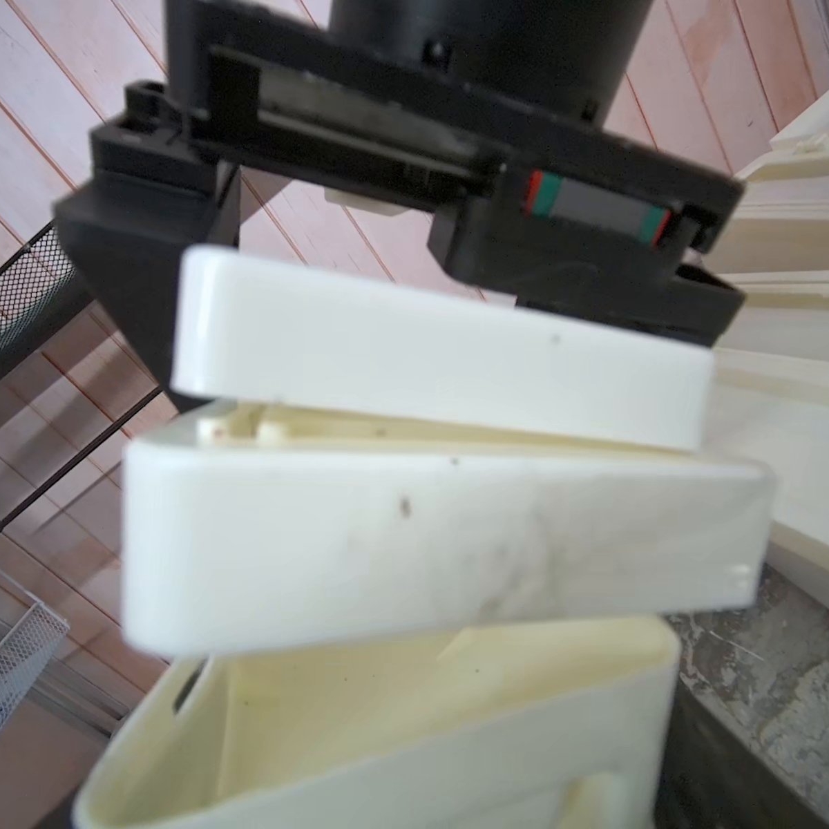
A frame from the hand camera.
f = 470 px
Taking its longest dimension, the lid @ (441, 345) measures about 6.7 cm.
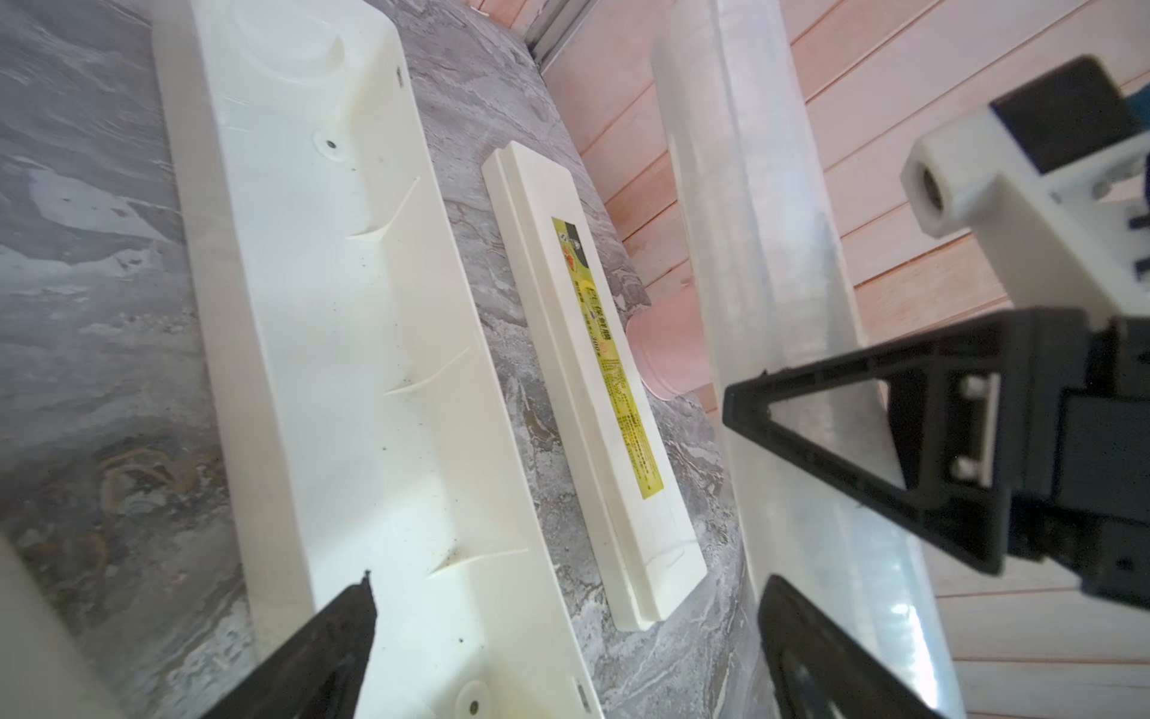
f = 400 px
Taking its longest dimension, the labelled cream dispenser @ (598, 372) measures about 32.9 cm.
